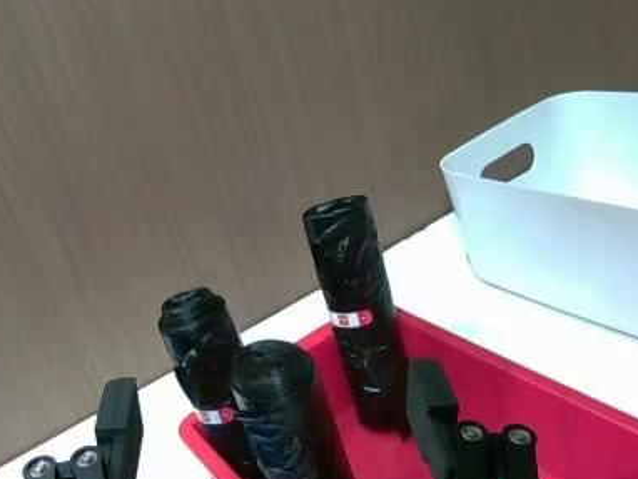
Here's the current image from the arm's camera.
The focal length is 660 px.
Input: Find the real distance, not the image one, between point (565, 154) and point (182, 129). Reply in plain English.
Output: Estimated: 38.2 cm.
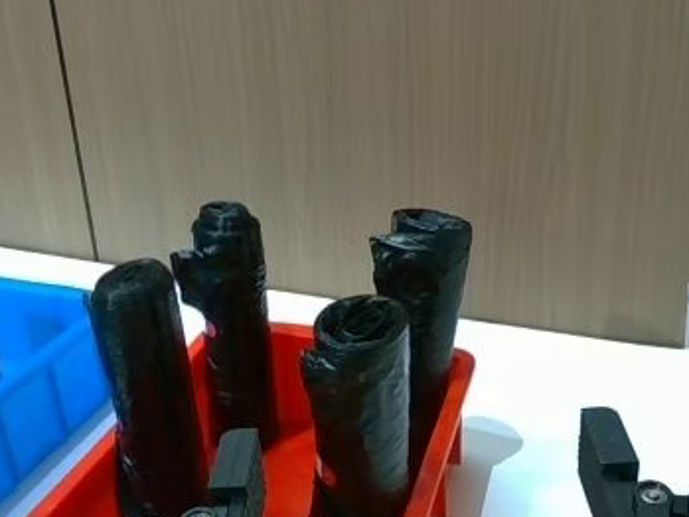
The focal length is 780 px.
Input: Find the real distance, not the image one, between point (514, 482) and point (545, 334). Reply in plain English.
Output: Estimated: 18.1 cm.
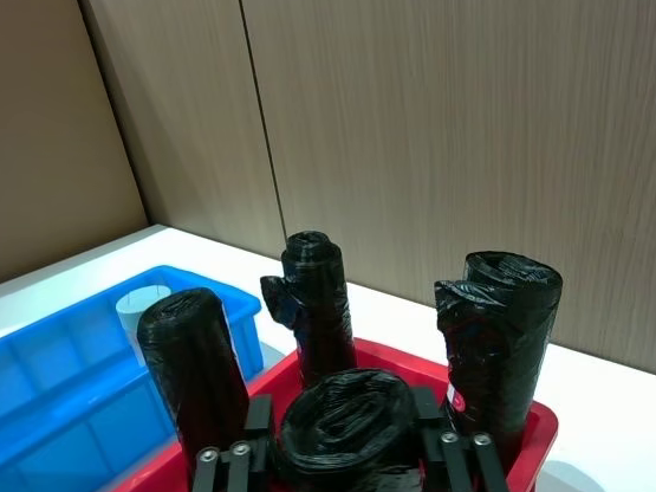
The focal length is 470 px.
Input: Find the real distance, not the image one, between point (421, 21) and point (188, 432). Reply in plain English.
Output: Estimated: 36.0 cm.
